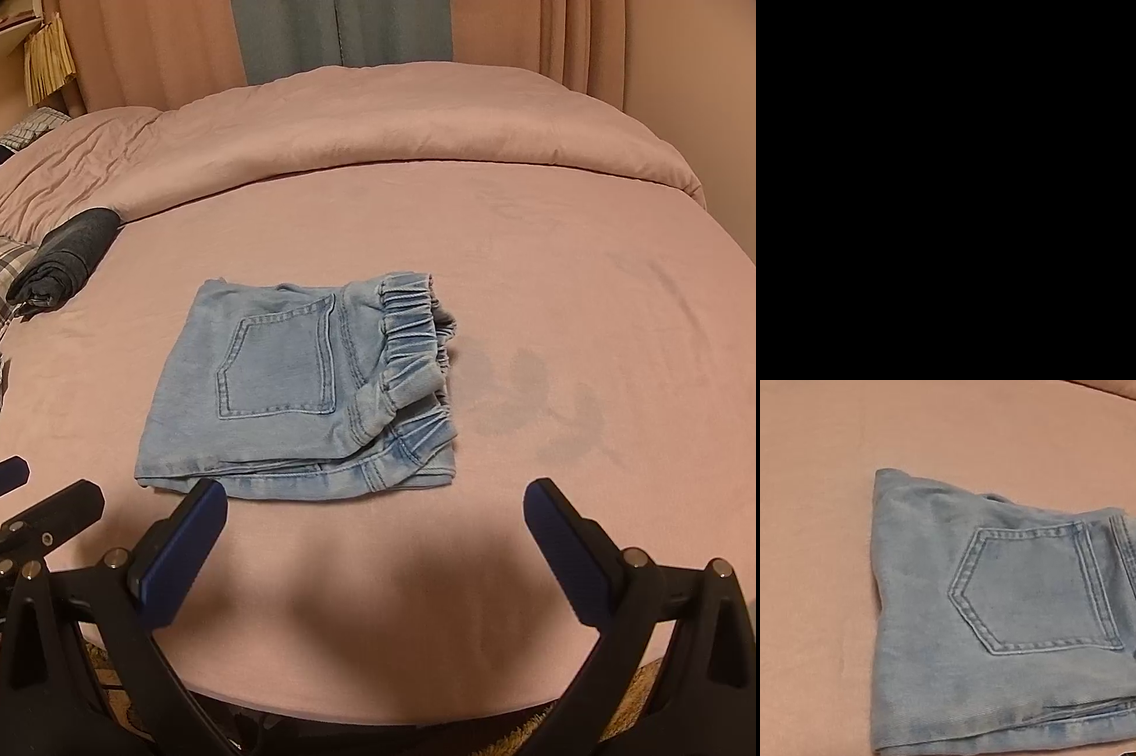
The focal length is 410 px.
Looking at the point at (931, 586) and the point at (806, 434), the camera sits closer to the point at (931, 586).
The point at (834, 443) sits 38.0 cm from the camera.
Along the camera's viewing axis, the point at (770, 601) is 25.4 cm out.
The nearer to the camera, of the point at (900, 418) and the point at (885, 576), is the point at (885, 576).
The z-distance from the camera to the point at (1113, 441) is 47.7 cm.
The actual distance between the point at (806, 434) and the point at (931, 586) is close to 23.4 cm.
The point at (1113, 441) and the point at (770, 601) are 43.1 cm apart.
